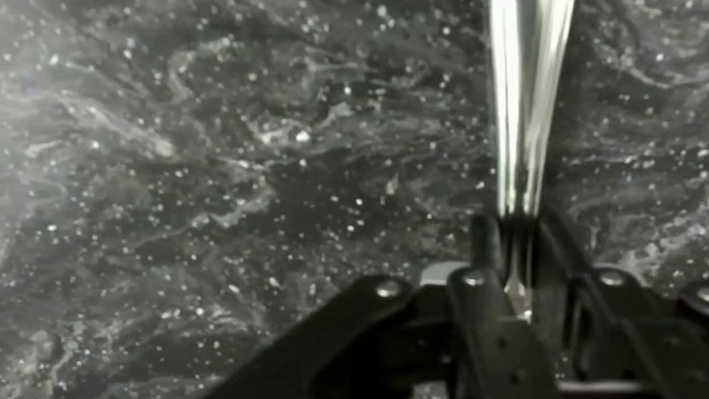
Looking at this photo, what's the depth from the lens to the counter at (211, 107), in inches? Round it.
about 6in

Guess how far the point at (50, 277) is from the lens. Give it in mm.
about 178mm

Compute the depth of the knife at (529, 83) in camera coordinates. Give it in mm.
about 152mm

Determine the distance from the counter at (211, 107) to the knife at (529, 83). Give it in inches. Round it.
about 3in

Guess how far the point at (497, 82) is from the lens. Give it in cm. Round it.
about 16cm

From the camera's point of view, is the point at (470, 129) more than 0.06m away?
yes

